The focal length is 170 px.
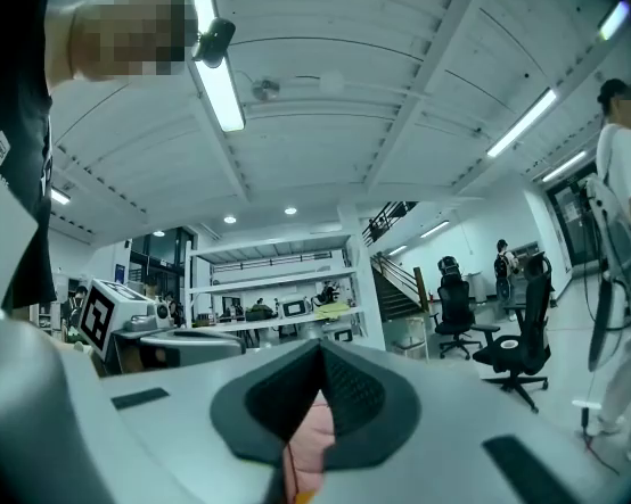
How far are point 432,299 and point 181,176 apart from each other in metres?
6.043

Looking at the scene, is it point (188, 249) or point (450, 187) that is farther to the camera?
point (450, 187)

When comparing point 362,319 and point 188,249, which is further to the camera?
point 362,319

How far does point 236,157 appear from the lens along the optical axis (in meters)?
1.863

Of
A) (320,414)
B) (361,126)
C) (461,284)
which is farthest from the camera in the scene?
(461,284)

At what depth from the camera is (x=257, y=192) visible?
2.603 m

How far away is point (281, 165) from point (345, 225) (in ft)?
4.054

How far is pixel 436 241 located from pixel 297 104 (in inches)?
192.39

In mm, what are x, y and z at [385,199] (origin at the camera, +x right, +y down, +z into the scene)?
(1179, -900, 2731)

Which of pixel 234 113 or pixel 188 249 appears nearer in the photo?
pixel 234 113

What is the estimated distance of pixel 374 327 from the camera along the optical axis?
6.021ft

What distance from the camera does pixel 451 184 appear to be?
2.814 m

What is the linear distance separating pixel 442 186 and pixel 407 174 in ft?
3.448

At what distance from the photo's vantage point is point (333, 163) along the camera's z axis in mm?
2232

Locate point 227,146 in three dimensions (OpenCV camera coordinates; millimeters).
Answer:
(-964, -1154, 1617)

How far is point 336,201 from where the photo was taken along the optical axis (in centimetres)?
271.5

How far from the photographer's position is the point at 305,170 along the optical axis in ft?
7.539

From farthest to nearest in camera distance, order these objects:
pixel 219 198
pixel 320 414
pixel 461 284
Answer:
pixel 219 198 → pixel 461 284 → pixel 320 414

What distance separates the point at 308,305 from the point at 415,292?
12.186 feet

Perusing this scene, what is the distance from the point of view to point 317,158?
6.952ft

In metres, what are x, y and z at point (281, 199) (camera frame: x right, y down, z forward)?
(-0.523, -0.813, 2.606)

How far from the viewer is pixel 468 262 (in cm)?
341.8

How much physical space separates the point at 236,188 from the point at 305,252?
1.284 m
